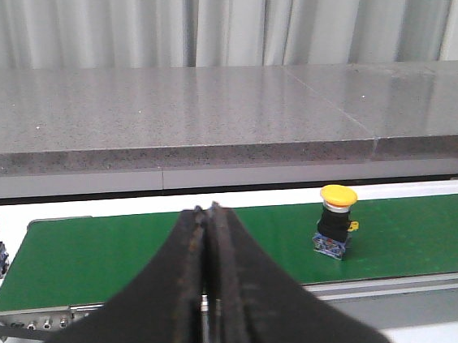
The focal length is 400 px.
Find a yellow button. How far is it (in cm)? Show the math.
Position in the image: (335, 195)
Endpoints: (321, 195), (356, 195)
Span in pixels = 356 - 321 = 35 px
True span ≈ 3.9 cm
Distance from the camera = focal length * true span / span in pixels = 400 * 3.9 / 35 = 44.6 cm
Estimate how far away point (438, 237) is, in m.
0.47
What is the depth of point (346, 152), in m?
0.69
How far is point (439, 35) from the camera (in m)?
1.31
